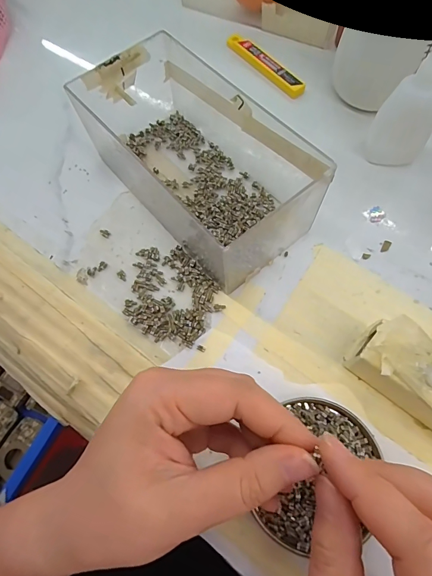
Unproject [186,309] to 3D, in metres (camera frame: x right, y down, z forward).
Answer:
(-0.021, 0.015, 0.251)

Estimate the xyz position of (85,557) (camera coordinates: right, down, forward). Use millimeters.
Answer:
(-52, 107, 141)

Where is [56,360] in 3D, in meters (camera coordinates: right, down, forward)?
(-0.107, 0.049, 0.237)

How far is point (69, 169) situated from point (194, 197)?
119 mm

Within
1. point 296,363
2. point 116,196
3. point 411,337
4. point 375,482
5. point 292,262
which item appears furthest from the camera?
point 116,196

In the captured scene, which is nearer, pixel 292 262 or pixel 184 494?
pixel 184 494

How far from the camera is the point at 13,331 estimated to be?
9.70 inches

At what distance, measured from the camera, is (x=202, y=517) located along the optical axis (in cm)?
13.7

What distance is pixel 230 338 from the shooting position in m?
0.244

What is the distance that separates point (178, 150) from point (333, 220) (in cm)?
14.5

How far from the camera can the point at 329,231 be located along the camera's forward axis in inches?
10.80

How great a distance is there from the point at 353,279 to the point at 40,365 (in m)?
0.226

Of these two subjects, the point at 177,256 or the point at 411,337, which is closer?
the point at 411,337

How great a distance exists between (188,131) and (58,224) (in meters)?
0.138

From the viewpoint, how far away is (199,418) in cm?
14.8

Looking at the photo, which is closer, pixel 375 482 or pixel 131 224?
pixel 375 482

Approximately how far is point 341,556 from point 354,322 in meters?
0.142

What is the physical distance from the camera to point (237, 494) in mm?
139

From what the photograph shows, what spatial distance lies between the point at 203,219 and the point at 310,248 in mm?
84

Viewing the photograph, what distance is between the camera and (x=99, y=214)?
0.291 meters

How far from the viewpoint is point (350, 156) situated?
0.300 metres

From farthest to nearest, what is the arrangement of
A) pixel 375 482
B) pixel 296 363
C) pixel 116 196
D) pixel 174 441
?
1. pixel 116 196
2. pixel 296 363
3. pixel 174 441
4. pixel 375 482

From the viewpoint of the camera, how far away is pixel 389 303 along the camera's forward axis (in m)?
0.249
